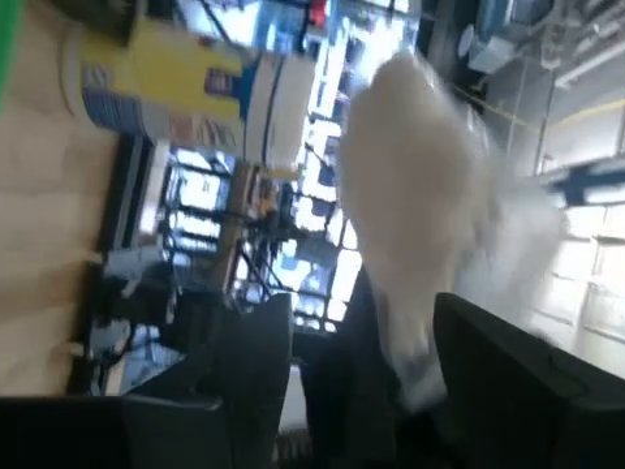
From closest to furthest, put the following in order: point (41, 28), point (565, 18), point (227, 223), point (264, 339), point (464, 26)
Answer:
point (264, 339) → point (41, 28) → point (227, 223) → point (565, 18) → point (464, 26)

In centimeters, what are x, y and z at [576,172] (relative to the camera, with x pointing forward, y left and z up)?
(195.3, -126.3, 29.6)

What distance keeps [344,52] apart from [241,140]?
4538 millimetres

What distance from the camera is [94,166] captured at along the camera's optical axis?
0.456 metres

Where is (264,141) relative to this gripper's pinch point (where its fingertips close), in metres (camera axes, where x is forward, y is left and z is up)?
(0.273, 0.058, 0.104)

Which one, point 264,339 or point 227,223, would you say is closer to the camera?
point 264,339

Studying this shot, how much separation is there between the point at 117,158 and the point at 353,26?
463.6 centimetres

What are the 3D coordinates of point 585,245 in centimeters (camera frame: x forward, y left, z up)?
(292.1, -196.0, -8.0)

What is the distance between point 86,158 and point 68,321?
18.0 cm

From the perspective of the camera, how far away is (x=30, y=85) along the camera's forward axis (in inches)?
13.09

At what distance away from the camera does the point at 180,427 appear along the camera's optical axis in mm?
43

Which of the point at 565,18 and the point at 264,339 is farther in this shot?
the point at 565,18

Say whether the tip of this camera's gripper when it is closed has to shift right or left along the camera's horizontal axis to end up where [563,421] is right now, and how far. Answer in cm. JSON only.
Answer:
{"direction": "right", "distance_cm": 1.9}

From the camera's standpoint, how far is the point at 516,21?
422.3cm

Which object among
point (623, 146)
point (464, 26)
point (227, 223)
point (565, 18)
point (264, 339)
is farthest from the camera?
point (464, 26)

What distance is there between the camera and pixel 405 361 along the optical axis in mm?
159

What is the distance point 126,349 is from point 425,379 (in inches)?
19.47

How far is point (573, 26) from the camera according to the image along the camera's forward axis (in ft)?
11.846

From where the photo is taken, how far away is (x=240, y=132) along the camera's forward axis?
377mm

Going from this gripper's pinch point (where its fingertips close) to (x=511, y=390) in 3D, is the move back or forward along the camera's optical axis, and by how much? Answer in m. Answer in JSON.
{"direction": "back", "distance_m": 0.040}

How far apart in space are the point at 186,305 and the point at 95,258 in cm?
11.5

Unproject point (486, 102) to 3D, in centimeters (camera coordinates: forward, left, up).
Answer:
(486.4, -204.5, 155.3)

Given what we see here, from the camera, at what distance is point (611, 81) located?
3201mm

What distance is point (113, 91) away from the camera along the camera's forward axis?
366 mm

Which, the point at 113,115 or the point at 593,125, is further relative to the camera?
the point at 593,125

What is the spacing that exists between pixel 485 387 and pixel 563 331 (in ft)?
11.333

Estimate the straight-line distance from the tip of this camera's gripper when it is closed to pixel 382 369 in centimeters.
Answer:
6.6
